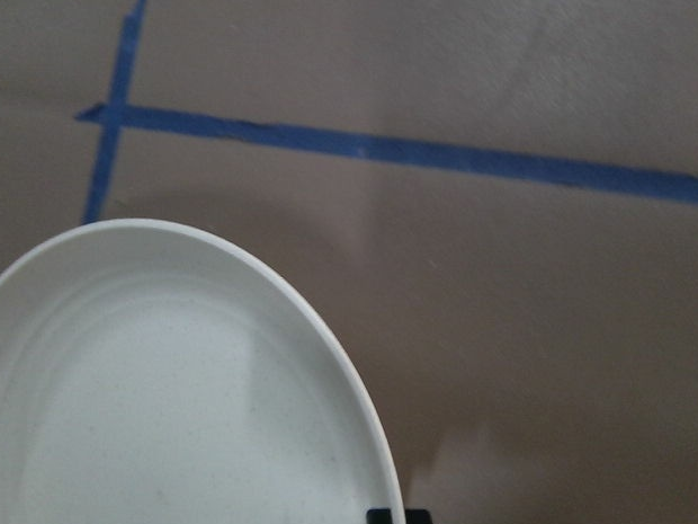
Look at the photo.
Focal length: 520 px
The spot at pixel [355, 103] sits 210 mm from the camera.
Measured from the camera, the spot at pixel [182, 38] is 227 mm away.
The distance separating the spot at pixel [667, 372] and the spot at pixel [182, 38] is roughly 233 mm.
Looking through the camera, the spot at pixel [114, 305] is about 210 mm away.
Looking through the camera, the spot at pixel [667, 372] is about 180 mm away.
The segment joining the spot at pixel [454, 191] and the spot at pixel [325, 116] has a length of 60 mm.
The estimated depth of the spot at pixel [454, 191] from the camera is 199 mm.
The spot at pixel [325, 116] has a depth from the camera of 212 mm.
